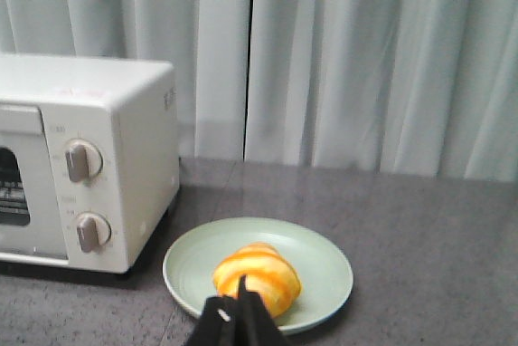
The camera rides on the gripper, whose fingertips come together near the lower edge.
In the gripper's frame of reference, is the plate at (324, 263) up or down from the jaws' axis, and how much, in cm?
Down 16.1 centimetres
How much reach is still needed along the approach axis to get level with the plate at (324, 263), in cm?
34.5 centimetres
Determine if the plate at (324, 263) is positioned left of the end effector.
No
